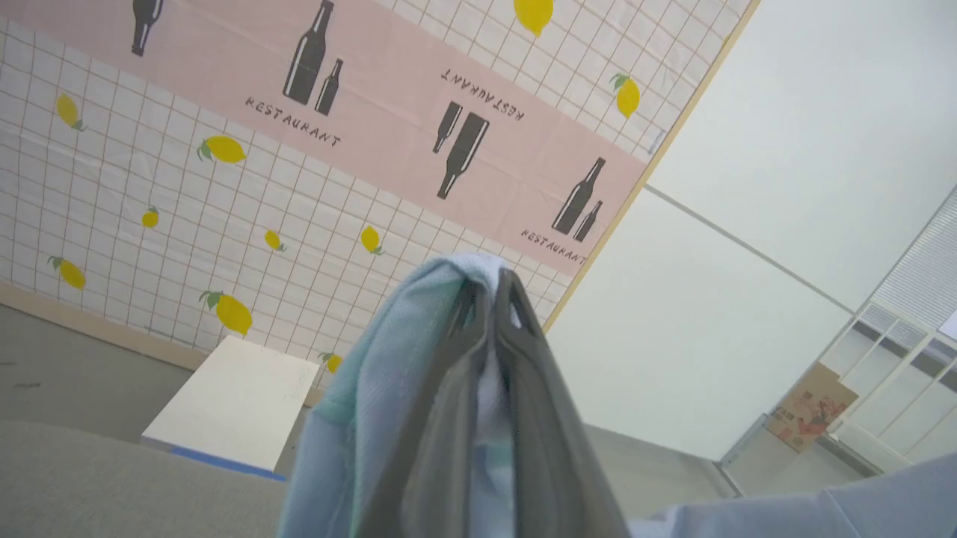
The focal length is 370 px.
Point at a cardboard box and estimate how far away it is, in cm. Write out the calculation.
Pixel: (819, 398)
Edge pixels: (782, 439), (838, 378)
Size in the image = sqrt((838 - 782)^2 + (439 - 378)^2) = 83 px
Real size ≈ 49.4 cm
Distance = focal length * real size / size in the image = 370 * 49.4 / 83 = 220.2 cm
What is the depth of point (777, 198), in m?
1.038
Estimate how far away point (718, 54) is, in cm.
70.2
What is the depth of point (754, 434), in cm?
137.8
